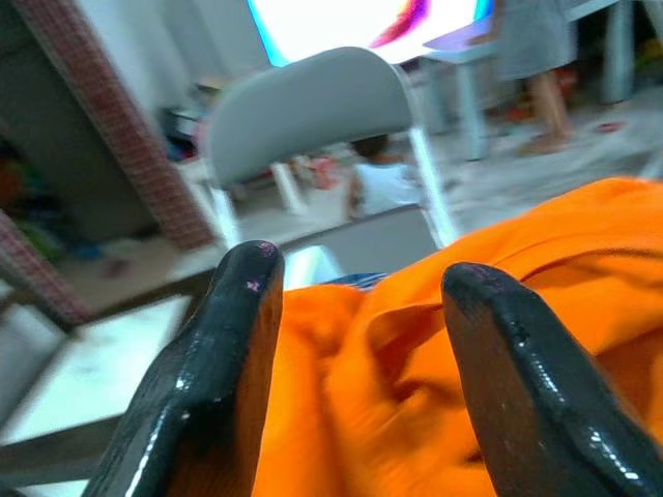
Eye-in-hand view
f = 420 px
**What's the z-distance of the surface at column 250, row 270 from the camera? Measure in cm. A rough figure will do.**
about 8 centimetres

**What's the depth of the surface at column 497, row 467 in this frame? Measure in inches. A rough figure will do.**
about 3 inches

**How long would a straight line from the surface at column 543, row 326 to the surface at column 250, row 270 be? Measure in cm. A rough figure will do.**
about 5 centimetres

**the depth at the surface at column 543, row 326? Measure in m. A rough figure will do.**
about 0.07 metres

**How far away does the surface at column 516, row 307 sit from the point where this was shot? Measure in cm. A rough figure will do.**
about 7 centimetres

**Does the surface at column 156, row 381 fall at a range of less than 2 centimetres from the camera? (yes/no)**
no

